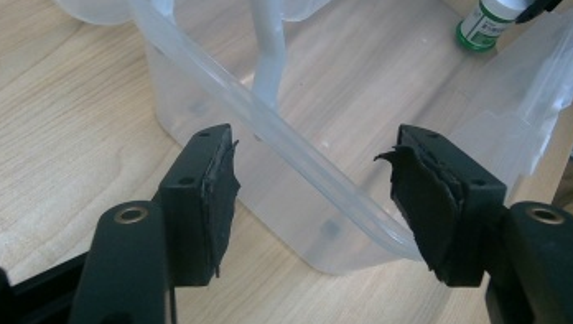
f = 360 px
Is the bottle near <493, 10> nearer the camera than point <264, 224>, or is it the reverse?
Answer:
Point <264, 224>.
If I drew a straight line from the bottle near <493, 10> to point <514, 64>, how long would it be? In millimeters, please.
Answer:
66 mm.
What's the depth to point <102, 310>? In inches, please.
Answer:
2.0 in.
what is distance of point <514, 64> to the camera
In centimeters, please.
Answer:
26.1 cm.
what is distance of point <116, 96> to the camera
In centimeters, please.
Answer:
23.4 cm.
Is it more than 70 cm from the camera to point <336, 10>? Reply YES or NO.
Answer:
NO.
